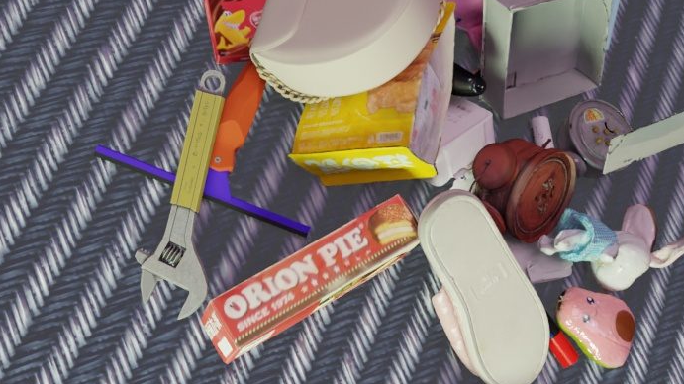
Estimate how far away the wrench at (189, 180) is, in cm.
99.0
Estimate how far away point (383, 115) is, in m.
1.021
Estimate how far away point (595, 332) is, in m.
1.083
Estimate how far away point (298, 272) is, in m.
0.955
